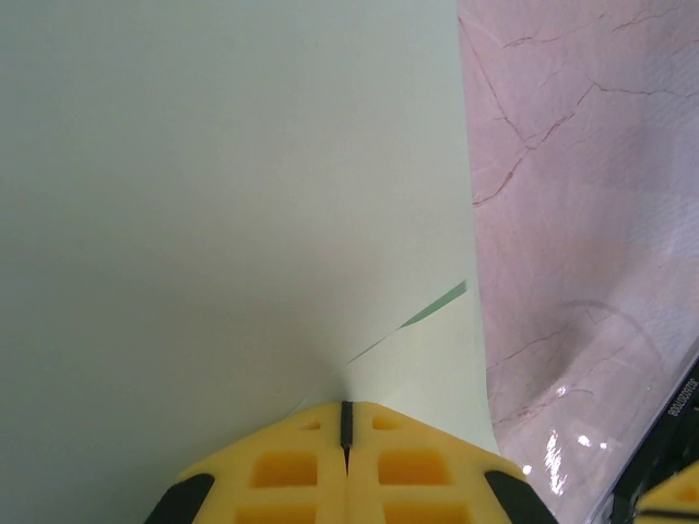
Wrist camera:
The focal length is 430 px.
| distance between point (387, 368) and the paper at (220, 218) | 5.5 centimeters. |
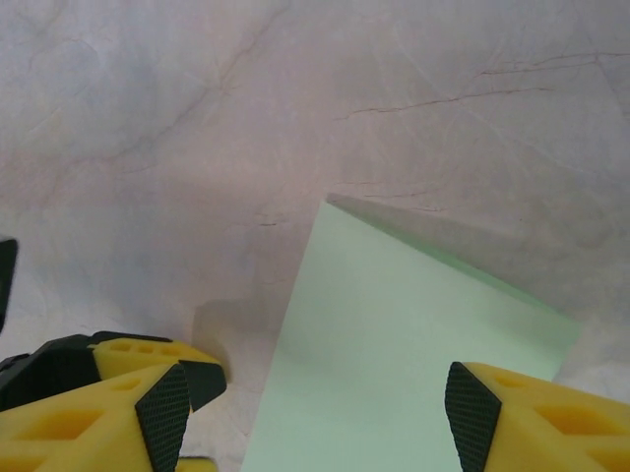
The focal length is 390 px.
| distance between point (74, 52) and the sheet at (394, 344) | 28.0 centimeters. |
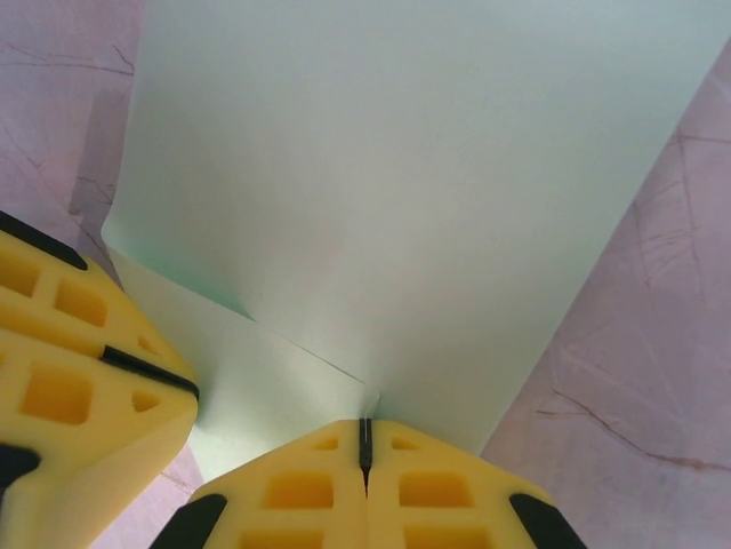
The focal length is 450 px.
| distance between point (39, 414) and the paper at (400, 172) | 7.1 centimeters. |
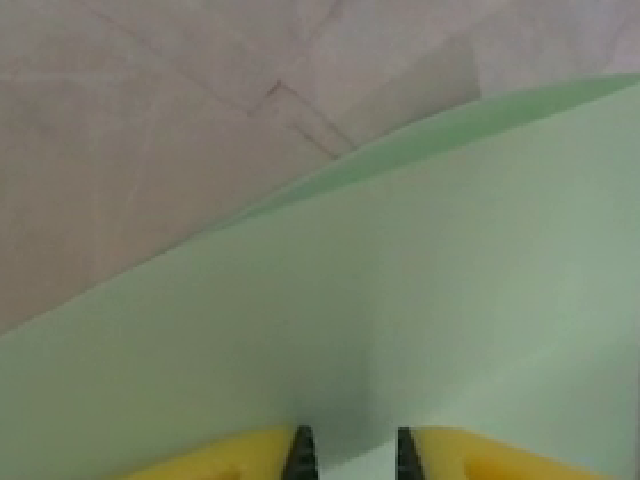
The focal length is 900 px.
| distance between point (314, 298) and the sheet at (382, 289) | 0.9 centimeters. |
